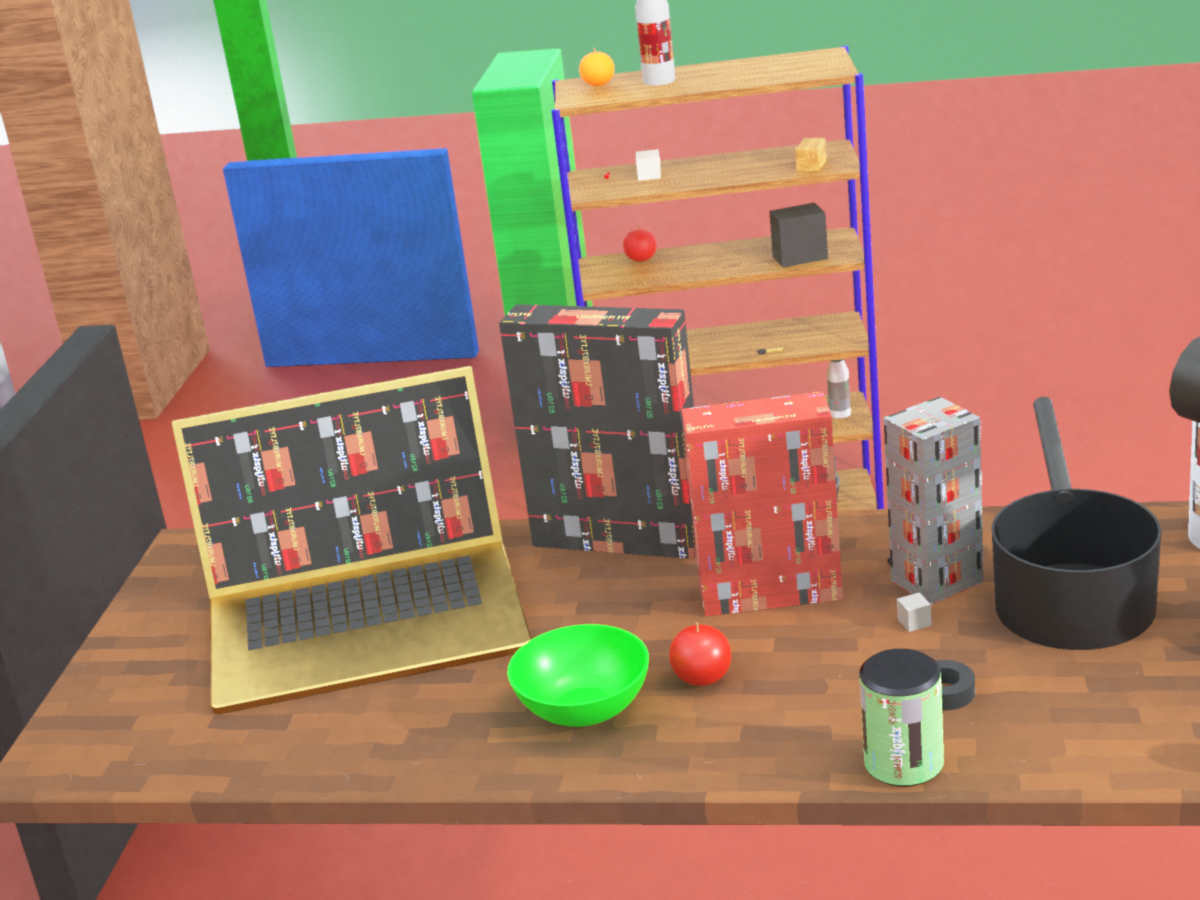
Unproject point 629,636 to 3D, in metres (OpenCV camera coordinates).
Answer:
(0.030, 0.192, 1.886)

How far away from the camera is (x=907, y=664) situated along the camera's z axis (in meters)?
1.686

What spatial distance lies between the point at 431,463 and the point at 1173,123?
4.071 meters

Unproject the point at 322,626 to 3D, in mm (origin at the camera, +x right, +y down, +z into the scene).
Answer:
(-310, 197, 2047)

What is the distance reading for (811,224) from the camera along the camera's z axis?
3.424 metres

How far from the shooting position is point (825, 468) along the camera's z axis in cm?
192.2

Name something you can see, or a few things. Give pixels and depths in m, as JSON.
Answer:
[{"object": "bowl", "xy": [579, 673], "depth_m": 1.909}]

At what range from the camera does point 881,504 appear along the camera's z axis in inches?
144.06

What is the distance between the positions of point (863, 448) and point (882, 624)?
1.896m

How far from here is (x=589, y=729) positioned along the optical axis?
1839mm

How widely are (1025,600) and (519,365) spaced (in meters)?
0.612

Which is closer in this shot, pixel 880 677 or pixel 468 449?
pixel 880 677

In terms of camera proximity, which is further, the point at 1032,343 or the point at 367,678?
the point at 1032,343

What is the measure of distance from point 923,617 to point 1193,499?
1.105ft

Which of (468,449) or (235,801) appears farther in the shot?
(468,449)

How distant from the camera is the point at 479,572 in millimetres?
2113

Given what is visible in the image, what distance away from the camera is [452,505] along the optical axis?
2154mm

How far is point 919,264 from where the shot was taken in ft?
15.810
